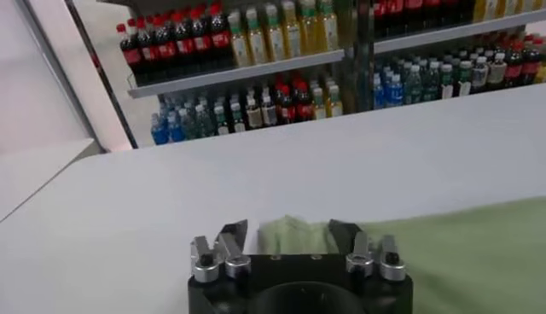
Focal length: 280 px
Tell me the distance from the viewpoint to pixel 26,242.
261 millimeters from the camera.

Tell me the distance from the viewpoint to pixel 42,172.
376 millimeters from the camera.

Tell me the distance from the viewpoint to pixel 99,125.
1702 millimeters from the camera.

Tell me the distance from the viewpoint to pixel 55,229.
270 millimeters from the camera.

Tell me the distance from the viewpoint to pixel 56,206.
304 millimeters from the camera.

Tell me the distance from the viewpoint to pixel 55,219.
285 millimeters from the camera.

